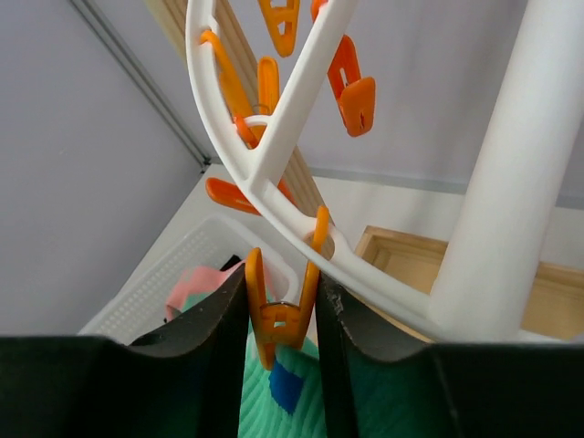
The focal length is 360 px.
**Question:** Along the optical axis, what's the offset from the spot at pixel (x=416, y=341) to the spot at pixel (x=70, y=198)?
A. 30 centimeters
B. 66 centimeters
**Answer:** B.

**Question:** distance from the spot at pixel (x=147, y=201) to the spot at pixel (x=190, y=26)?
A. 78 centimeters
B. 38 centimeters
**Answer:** A.

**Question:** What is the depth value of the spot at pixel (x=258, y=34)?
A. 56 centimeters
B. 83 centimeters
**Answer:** A.

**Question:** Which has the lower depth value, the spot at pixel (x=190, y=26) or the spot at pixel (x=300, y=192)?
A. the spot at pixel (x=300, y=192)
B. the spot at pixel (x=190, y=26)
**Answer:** B.

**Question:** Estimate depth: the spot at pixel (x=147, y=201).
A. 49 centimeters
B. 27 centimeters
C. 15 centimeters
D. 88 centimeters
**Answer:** D.

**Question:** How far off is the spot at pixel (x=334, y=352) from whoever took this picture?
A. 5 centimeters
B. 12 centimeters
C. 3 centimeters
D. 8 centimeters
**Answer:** D.

